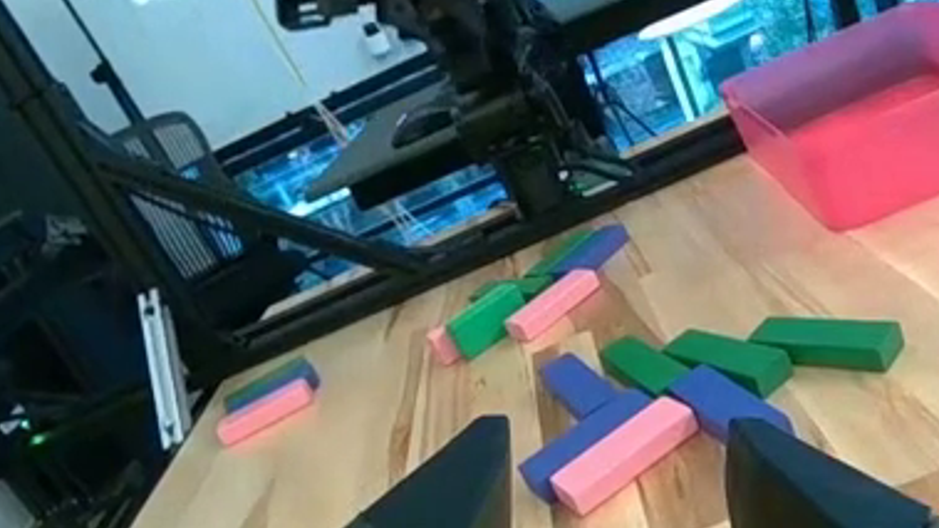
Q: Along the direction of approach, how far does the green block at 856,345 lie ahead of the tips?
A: about 260 millimetres
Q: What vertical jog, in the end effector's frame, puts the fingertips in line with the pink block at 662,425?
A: down: 133 millimetres
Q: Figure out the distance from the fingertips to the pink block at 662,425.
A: about 286 millimetres
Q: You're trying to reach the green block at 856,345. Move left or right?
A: right
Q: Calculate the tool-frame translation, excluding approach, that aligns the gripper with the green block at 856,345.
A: right: 128 millimetres, down: 96 millimetres
